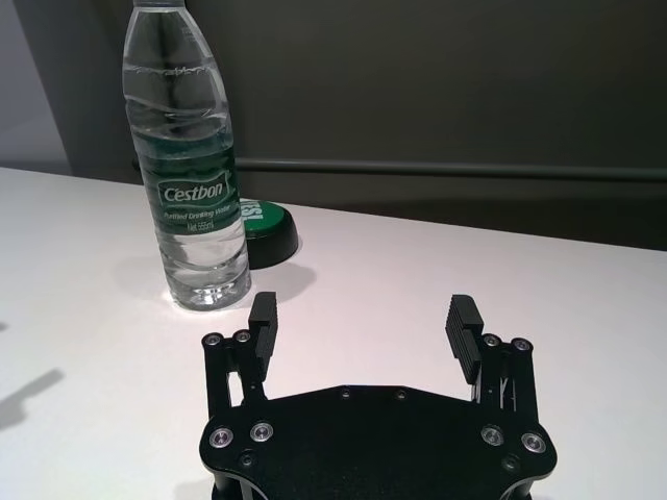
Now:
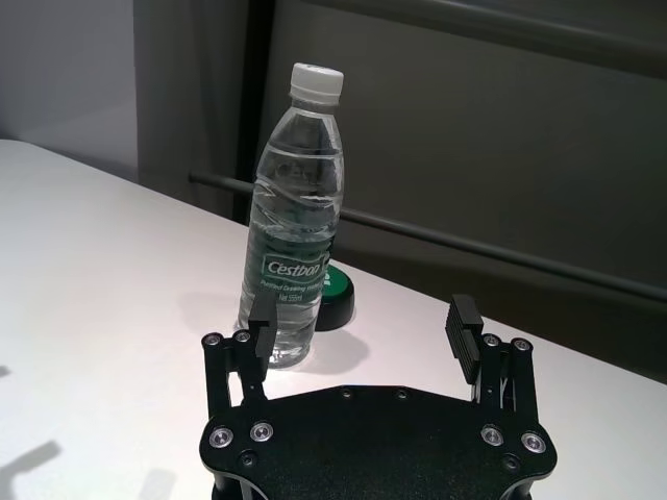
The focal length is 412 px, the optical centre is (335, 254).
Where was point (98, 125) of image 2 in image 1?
[13, 125]
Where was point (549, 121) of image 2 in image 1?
[487, 22]
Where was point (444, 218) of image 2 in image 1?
[405, 151]
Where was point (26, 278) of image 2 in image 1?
out of view
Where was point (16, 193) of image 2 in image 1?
out of view
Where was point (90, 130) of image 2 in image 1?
[7, 133]
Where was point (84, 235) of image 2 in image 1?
[8, 231]
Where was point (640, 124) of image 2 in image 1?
out of view
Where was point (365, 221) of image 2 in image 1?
[319, 168]
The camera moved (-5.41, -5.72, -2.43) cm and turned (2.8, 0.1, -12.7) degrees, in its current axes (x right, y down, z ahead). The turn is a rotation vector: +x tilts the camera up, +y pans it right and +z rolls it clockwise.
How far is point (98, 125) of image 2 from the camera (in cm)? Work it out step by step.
In image 1: (13, 125)
Lens distortion: small
Corrected for the turn = (13, 125) rotated by (-2.8, -0.1, 12.7) degrees = (51, 80)
Shift in x = 51 - 98 = -47 px
Pixels from centre = 51 - 335 = -284 px
Depth = (focal length * move right - pixels from centre * move ahead) / shift = (412 * (-5.41) - (-284) * (-2.43)) / (-47) = (-2228.92 - 690.12) / (-47) = -2919.04 / (-47) = 62.1 cm
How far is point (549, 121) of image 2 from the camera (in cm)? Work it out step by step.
In image 1: (487, 22)
Lens distortion: small
Corrected for the turn = (487, 22) rotated by (-2.8, -0.1, 12.7) degrees = (527, 85)
Shift in y = 85 - 121 = -36 px
Pixels from centre = 85 - 254 = -169 px
Depth = (focal length * move down - pixels from centre * move ahead) / shift = (412 * (-5.72) - (-169) * (-2.43)) / (-36) = (-2356.64 - 410.67) / (-36) = -2767.31 / (-36) = 76.9 cm
